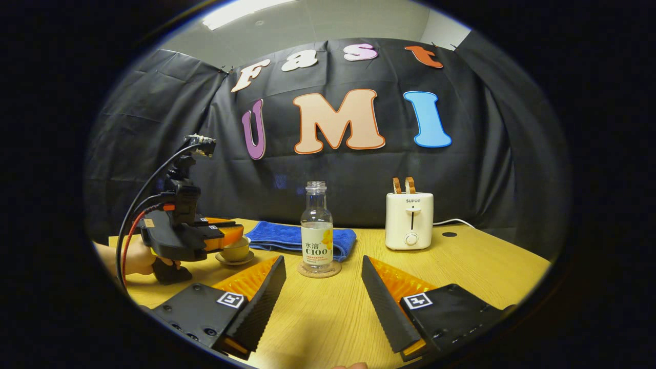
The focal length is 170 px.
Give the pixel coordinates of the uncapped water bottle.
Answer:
[316,228]

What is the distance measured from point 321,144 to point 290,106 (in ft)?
0.929

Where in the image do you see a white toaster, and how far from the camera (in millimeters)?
[409,220], 367 millimeters

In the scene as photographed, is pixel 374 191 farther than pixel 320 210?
Yes

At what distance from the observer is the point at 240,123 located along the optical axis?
0.784 metres

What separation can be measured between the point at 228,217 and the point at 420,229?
3.209 feet

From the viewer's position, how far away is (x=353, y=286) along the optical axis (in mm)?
242

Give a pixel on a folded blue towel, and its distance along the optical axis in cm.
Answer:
(287, 237), 45.5 cm

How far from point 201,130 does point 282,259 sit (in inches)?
49.70

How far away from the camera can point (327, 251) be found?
0.297m

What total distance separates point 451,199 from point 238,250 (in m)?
0.727

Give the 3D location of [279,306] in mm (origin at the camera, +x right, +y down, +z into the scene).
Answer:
(-76, 201, 176)

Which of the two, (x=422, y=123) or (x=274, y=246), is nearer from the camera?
(x=274, y=246)

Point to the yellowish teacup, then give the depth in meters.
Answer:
[237,250], 0.285 meters

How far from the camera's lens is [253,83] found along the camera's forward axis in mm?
765

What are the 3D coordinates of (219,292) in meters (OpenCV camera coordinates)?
(-0.066, 0.071, 0.061)

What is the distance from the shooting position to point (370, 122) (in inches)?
22.92

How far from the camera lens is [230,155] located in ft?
2.649

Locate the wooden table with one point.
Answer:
[328, 318]

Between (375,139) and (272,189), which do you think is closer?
(375,139)

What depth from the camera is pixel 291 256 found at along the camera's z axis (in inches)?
15.15

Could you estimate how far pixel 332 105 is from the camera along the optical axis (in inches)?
24.56

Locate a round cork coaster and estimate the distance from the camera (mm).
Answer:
(319, 271), 293 mm
